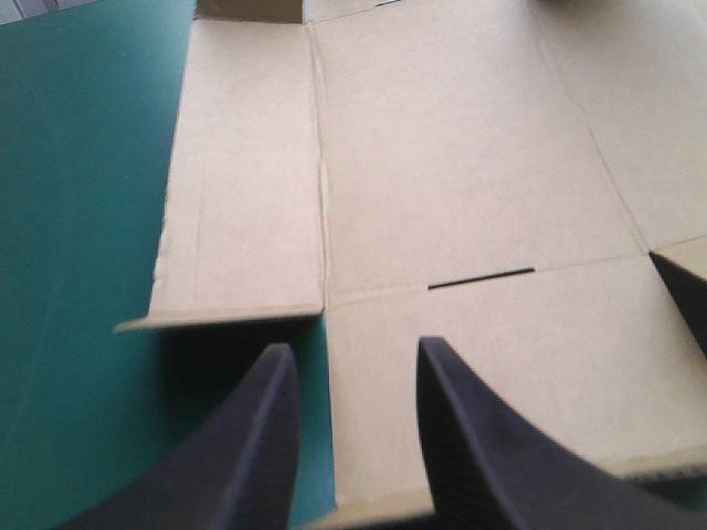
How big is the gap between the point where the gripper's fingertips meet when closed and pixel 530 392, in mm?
179

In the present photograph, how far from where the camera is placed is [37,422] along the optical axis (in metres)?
0.288

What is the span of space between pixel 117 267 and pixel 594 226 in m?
0.299

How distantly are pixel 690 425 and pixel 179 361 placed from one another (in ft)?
0.842

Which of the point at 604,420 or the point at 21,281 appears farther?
the point at 21,281

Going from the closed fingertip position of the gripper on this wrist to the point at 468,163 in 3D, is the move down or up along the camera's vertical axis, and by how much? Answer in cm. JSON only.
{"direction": "up", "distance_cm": 8.1}

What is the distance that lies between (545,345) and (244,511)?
0.244m

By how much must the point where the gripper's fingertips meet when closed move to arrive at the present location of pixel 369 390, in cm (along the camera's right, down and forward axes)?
(0.9, 4.6, 15.8)

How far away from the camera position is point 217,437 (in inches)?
3.20

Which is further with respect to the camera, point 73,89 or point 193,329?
point 73,89

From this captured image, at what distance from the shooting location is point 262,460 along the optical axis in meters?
0.083

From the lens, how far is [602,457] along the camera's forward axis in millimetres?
249

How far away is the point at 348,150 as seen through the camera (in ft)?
1.254

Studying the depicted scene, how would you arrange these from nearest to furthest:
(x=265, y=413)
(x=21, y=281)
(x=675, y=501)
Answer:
1. (x=265, y=413)
2. (x=675, y=501)
3. (x=21, y=281)

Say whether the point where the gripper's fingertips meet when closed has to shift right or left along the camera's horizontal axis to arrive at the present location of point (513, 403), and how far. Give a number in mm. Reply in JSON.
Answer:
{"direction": "right", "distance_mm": 78}

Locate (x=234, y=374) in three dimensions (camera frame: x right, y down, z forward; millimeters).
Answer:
(-62, 74, 295)

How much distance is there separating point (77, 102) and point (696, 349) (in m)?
0.508

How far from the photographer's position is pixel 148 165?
42.8 cm

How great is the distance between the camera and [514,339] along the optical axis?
0.946ft

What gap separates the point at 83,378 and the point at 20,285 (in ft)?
0.313

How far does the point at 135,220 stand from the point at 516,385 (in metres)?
0.273

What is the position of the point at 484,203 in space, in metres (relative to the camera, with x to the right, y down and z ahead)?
(0.085, -0.022, 0.345)

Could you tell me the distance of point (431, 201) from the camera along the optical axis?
13.77 inches

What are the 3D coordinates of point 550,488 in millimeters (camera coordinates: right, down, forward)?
(23, 29, 64)

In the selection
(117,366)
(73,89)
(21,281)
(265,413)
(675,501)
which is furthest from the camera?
(73,89)

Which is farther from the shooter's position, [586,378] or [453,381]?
[586,378]

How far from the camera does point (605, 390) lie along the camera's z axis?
0.879ft
